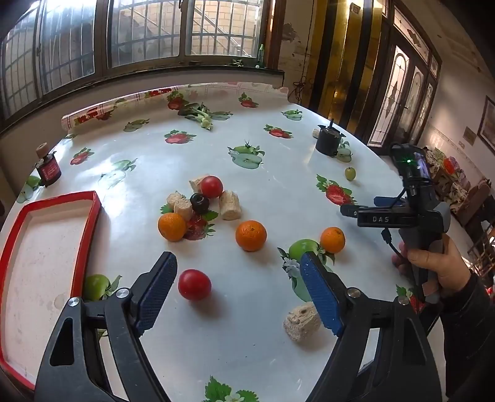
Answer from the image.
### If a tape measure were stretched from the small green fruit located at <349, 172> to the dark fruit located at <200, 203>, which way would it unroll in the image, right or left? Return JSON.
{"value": "left"}

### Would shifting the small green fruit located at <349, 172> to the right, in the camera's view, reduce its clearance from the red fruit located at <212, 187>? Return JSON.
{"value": "no"}

